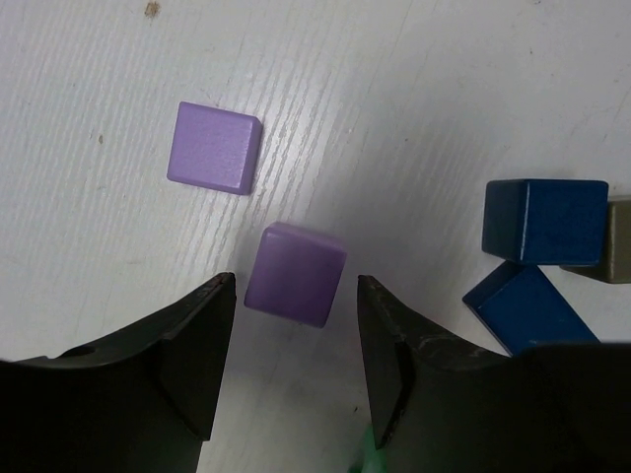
Current distance from fingertips to the blue brick @ 539,221? 3.5 inches
